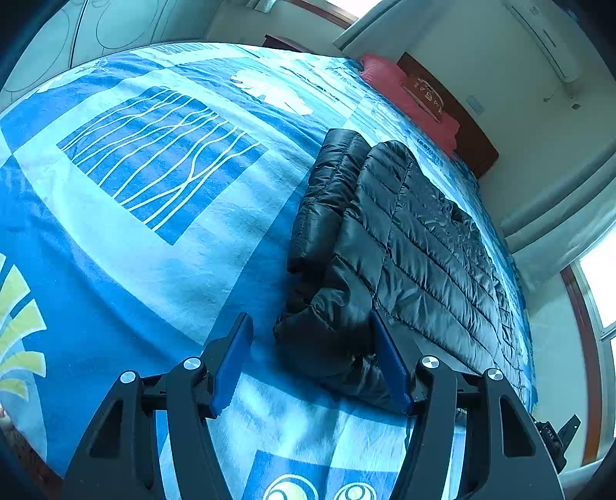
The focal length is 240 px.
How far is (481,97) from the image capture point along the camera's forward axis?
1.183m

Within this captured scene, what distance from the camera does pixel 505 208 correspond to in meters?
1.161

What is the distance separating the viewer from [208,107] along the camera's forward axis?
19.6 centimetres

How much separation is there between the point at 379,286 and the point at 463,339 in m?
0.112

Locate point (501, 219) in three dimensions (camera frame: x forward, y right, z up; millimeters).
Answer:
(1116, 1210, 242)

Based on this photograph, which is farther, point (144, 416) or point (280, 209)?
point (280, 209)

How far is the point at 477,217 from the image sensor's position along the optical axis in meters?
0.816

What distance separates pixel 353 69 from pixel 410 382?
1645 millimetres

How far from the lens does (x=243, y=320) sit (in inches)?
4.13

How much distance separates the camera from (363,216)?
0.499ft

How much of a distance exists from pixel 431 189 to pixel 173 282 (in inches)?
11.53

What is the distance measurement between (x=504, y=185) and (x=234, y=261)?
6.410 feet

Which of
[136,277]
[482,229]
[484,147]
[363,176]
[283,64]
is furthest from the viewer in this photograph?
[484,147]

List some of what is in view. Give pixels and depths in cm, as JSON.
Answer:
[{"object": "bed", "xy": [153, 250], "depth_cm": 11.2}, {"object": "black quilted puffer jacket", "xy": [416, 246], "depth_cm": 17.7}]

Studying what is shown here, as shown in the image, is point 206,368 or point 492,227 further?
point 492,227

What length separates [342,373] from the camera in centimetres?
11.3

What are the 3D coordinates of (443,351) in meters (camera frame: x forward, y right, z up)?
(0.149, 0.101, -0.072)

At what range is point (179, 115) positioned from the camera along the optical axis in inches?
6.60
